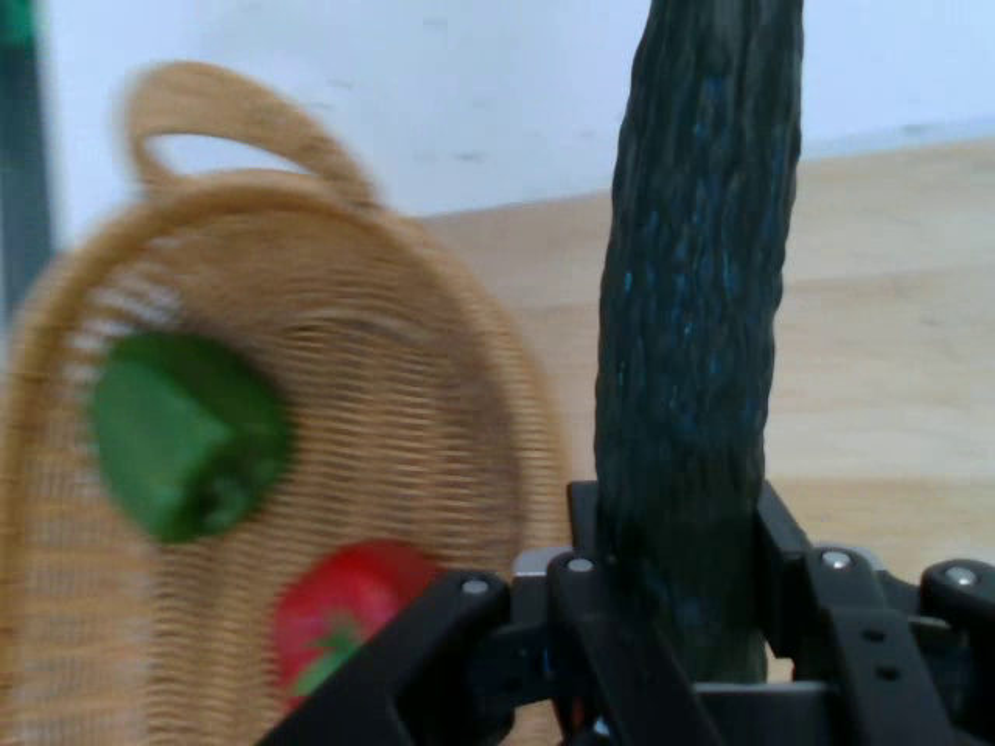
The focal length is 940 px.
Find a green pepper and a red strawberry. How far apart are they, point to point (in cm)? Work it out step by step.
Green pepper: pixel (187, 435), depth: about 36.8 cm
Red strawberry: pixel (350, 605), depth: about 33.7 cm
Offset across the image: about 9.0 cm
Depth offset = 36.8 - 33.7 = 3.1 cm
Distance = sqrt(offset across the image^2 + depth offset^2) = sqrt(9.0^2 + 3.1^2) = 9.5 cm
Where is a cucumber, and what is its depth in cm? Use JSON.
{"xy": [700, 310], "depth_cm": 14.1}
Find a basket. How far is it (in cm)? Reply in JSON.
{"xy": [404, 404], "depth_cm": 40.3}
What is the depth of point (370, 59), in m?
0.452
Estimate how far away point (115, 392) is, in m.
0.383
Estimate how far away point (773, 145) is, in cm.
13.6
